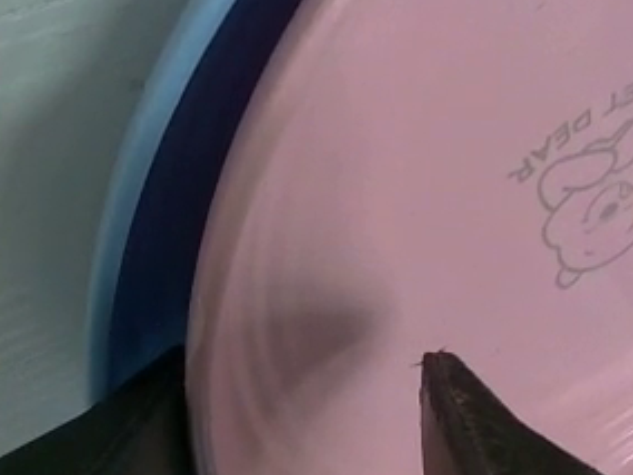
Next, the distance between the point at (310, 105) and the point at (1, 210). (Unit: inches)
approx. 1.9 inches
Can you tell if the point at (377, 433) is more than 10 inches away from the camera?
no
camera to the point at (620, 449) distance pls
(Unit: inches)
approx. 9.3 inches
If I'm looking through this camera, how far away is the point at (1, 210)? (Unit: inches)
approx. 5.1 inches
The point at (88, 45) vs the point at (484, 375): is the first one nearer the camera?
yes
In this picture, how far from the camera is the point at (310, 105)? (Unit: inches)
approx. 5.2 inches
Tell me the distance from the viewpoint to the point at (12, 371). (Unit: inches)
approx. 5.7 inches
